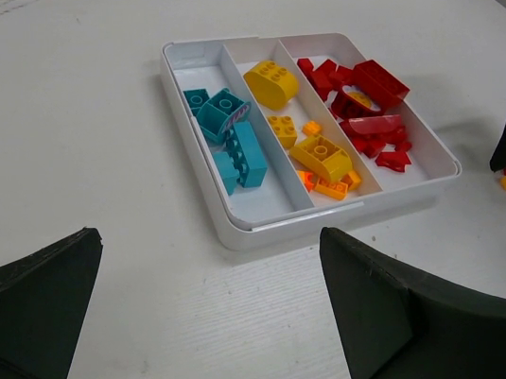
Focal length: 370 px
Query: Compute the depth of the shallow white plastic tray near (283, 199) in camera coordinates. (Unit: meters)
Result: 0.378
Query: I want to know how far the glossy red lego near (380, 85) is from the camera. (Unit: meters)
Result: 0.430
